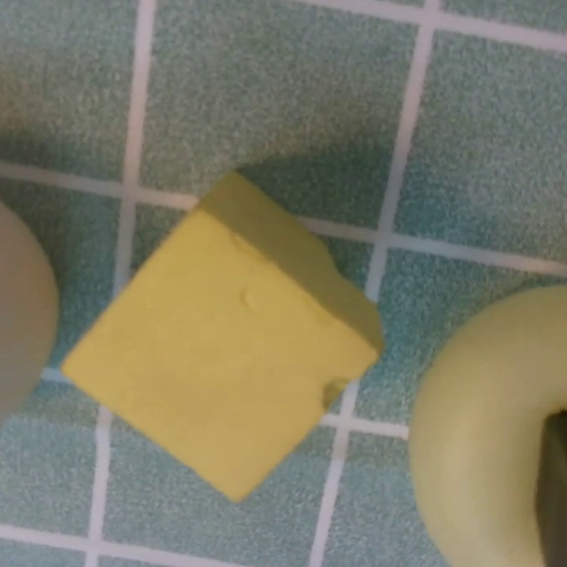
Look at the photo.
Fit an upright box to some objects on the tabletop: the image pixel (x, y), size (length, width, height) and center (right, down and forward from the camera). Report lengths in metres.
1. yellow cheese block: [235, 339]; [0.035, 0.034, 0.035]; [-0.007, 0.006, 0.121] m

